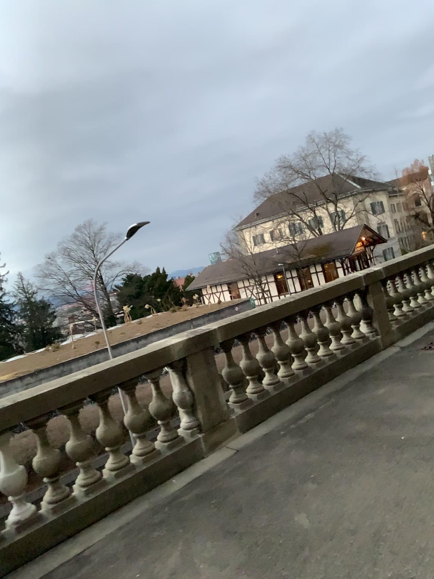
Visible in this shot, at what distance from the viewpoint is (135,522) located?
3.36m

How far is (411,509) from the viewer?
8.63ft

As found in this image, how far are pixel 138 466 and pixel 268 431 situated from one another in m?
1.26

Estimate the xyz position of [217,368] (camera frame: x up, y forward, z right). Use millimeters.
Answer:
(-821, 4598, 11)

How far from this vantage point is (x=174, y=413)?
4238 mm

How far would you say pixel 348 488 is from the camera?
9.91 feet

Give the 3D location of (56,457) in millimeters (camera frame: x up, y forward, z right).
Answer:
(-1271, 3504, -1167)

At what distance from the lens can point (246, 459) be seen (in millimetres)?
3947

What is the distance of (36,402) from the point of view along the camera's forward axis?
340 centimetres

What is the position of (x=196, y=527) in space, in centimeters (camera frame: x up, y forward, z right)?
(-156, 307, -12)

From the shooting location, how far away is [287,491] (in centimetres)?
321

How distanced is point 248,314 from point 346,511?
2393 mm

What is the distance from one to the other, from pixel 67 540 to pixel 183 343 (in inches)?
68.6

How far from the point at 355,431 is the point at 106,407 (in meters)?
2.00

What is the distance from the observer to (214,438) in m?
4.40

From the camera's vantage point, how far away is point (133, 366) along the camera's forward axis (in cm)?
400
